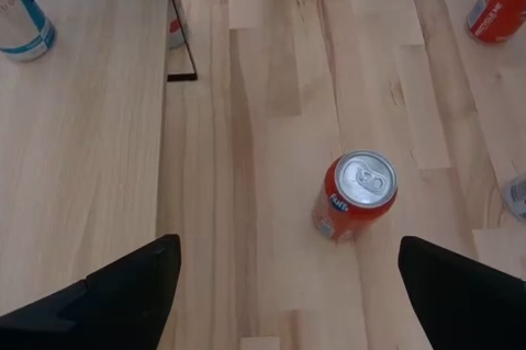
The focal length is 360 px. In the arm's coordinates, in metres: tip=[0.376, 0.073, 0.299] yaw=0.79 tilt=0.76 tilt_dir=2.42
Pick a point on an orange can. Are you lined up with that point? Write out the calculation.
Orange can: pixel (358, 194)
Going straight down, the gripper lands at: (288, 320)
Error right in the image: about 0.063 m
Error up in the image: about 0.094 m
Image right, in the arm's axes = (cos(yaw), sin(yaw)) = (cos(0.79), sin(0.79)) = (0.704, 0.710)
Image up, in the arm's axes = (-sin(yaw), cos(yaw)) = (-0.710, 0.704)
Move = error right * image right + error up * image up = 0.063 * (0.704, 0.710) + 0.094 * (-0.710, 0.704) = (-0.022, 0.111) m
Target = tip + move = (0.376, 0.073) + (-0.022, 0.111) = (0.354, 0.184) m
Distance to move = sqrt((-0.022)^2 + 0.111^2) = 0.113 m
Lined up (within 0.02 m)? 0.113 >= 0.02, so no
